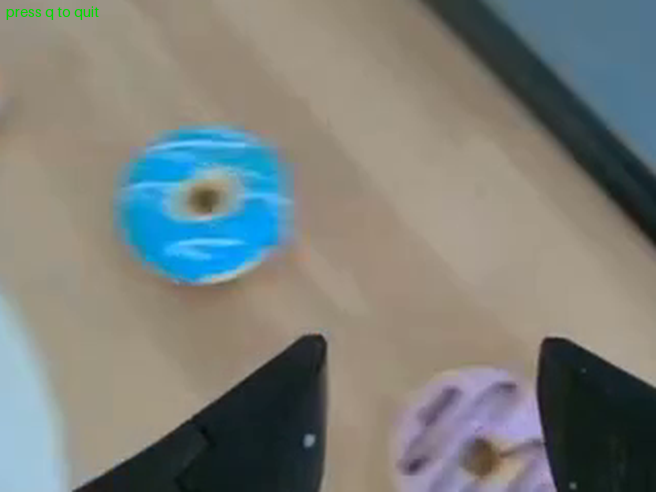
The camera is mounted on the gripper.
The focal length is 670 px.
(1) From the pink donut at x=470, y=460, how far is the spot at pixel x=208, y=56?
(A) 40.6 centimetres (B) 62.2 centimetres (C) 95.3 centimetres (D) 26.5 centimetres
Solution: (D)
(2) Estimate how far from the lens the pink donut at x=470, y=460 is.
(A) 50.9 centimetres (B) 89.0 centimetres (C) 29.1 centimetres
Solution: (C)
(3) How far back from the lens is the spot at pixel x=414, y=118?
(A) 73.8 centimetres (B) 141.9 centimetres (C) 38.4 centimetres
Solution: (C)
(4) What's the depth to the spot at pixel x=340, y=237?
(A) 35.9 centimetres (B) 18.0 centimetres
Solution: (A)
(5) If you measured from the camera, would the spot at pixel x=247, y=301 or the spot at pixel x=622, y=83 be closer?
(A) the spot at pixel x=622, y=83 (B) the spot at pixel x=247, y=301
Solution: (B)
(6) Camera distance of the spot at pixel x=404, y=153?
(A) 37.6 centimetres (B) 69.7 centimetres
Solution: (A)
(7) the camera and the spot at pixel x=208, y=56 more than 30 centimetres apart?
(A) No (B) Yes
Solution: (B)
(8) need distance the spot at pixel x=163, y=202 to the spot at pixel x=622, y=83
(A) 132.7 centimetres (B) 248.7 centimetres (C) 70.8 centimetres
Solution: (A)
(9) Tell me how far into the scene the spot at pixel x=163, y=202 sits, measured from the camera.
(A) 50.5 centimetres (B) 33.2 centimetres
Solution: (B)
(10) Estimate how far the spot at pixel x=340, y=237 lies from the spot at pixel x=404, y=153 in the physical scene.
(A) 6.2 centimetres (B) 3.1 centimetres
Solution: (A)
